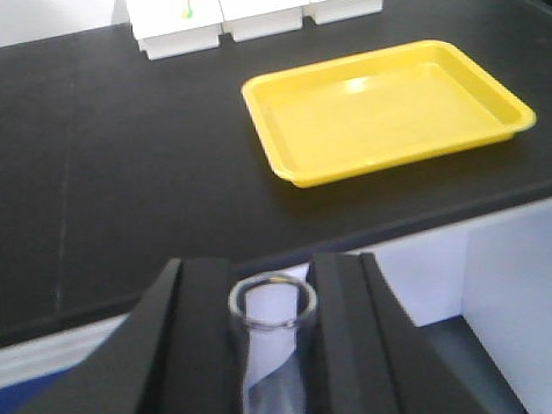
Question: How far is point (453,212) from where the picture was taken?
(a) 0.635 m
(b) 0.411 m
Answer: a

Question: Tell me the distance between point (453,212) and point (239,411).
(a) 2.019 m
(b) 0.579 m
(c) 1.082 m
Answer: b

Question: Can you tell how far point (306,313) is from the camera?
(a) 0.213 m
(b) 0.054 m
(c) 0.027 m
(d) 0.107 m
Answer: d

